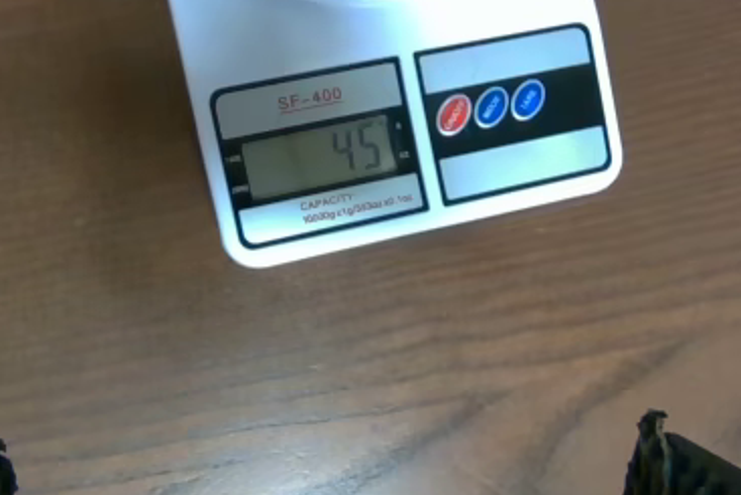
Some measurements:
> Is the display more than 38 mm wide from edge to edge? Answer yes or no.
No.
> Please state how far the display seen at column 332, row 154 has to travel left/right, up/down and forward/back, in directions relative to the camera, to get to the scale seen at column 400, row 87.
24 mm to the right / 24 mm up / 3 mm forward.
